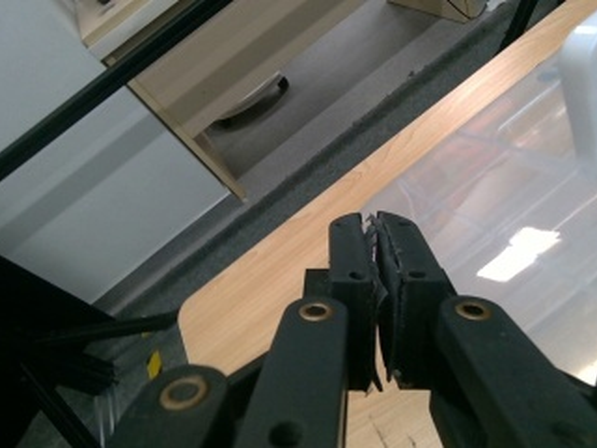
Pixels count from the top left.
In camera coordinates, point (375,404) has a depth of 13.5 in.
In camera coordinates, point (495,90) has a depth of 19.0 in.
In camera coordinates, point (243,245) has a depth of 57.9 in.
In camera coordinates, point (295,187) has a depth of 59.8 in.
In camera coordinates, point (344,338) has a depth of 2.6 in.
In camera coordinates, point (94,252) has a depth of 58.0 in.
